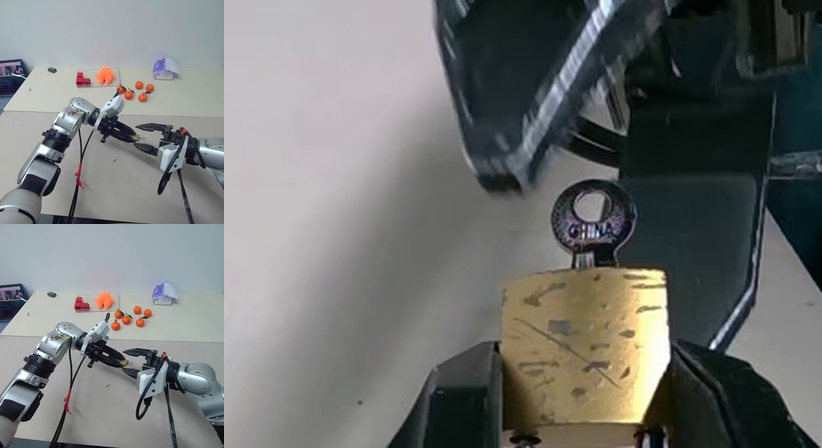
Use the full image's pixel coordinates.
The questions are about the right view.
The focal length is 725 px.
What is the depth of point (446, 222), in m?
0.255
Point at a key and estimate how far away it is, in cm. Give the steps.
Pixel: (594, 225)
Endpoints: (552, 224), (634, 224)
Apparent size = 634 - 552 = 82 px
True size ≈ 1.2 cm
Distance from the camera = focal length * true size / apparent size = 725 * 1.2 / 82 = 10.6 cm
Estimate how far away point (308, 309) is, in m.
0.222
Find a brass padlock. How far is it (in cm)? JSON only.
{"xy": [587, 344], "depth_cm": 9.4}
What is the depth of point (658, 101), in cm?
15.1
